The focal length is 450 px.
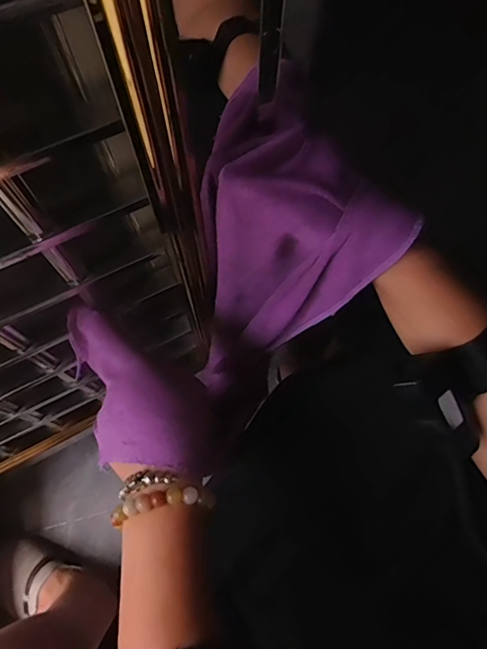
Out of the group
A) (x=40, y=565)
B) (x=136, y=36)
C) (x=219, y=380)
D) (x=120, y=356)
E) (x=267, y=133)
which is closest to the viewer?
(x=136, y=36)

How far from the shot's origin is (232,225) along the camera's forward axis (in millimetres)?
294

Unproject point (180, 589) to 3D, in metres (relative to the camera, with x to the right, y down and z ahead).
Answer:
(-0.037, 0.155, 0.281)

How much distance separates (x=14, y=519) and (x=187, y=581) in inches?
21.54

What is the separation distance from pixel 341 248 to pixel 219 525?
0.945ft

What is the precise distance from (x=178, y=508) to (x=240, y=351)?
197mm

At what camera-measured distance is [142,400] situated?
32.6 centimetres

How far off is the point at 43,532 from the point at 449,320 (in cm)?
68.9

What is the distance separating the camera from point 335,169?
275 mm

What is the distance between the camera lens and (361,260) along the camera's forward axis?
0.29 meters

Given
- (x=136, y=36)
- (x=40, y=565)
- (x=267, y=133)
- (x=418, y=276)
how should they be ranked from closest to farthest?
1. (x=136, y=36)
2. (x=267, y=133)
3. (x=418, y=276)
4. (x=40, y=565)

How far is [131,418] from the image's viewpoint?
0.33 metres

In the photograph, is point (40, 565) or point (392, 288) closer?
point (392, 288)

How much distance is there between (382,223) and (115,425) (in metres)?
0.23

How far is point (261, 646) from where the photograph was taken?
0.30 metres

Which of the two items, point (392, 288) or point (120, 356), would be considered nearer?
point (392, 288)

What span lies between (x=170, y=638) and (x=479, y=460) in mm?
231

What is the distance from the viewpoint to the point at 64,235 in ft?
0.85

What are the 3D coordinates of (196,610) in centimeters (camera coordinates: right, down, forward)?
(-2.8, 16.7, 28.2)

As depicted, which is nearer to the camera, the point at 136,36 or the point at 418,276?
the point at 136,36

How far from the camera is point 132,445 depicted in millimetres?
320

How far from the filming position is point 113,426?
0.33 m

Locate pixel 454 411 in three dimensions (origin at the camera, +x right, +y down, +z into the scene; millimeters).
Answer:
(128, 52, 286)
